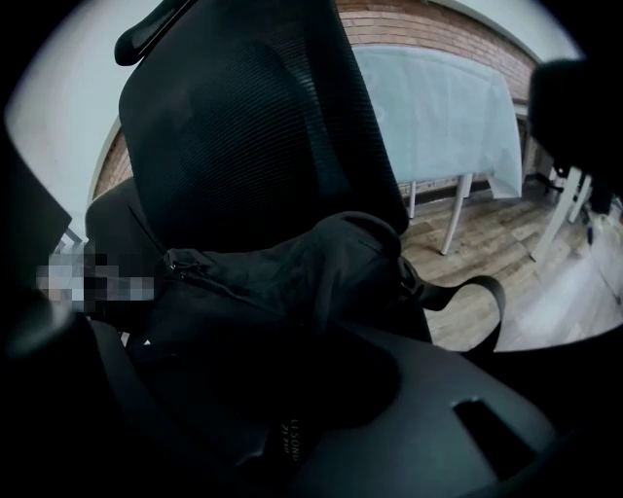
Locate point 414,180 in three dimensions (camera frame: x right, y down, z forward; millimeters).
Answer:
(223, -145, 269)

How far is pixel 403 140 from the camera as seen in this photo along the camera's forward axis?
221mm

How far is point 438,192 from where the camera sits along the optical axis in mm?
854

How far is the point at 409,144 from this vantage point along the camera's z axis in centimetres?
22.4

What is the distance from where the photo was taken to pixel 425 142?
0.710 feet

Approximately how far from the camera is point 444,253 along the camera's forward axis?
59.3 cm

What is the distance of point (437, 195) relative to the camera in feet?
2.821

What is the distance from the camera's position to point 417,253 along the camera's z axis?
2.137ft

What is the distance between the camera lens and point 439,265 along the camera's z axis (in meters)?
0.572

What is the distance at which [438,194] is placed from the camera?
2.810 ft

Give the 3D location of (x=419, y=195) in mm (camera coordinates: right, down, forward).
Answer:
(754, -367, 879)
